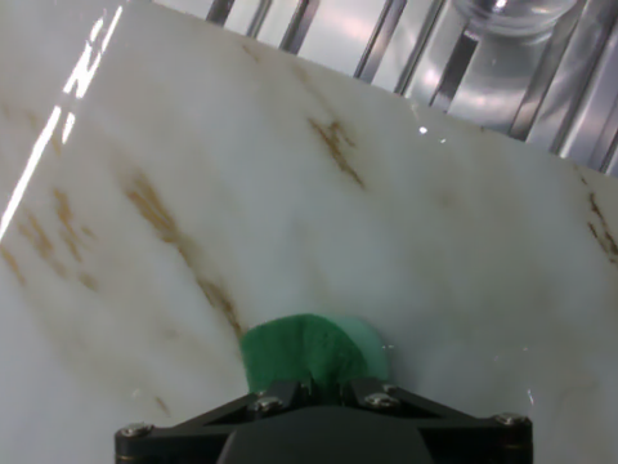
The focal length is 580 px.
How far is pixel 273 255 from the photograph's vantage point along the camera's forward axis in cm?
28.5

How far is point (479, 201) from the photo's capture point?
27.5 centimetres

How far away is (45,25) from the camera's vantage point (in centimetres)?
30.1

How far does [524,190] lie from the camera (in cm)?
27.3

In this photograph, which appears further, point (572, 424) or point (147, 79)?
point (147, 79)

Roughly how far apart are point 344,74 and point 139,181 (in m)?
0.114

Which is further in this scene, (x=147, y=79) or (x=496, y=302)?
(x=147, y=79)

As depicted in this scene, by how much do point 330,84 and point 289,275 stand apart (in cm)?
9.6

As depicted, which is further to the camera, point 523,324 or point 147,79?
point 147,79

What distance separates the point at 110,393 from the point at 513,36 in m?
0.263

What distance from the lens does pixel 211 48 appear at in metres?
0.292

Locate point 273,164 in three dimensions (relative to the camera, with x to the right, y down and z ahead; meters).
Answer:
(-0.017, -0.033, 0.286)

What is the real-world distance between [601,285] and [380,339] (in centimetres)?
10.7

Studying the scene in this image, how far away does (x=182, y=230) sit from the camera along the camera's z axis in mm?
290

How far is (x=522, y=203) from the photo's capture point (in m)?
0.273

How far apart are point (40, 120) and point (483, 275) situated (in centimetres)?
23.3

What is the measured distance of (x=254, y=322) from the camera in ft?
0.935

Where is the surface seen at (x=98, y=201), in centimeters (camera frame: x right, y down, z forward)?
(-10.5, -1.5, 29.5)

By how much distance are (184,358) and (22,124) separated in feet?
0.472

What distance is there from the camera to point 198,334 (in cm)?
28.8

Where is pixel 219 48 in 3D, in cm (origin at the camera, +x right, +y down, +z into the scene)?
(-4.4, -9.1, 29.1)
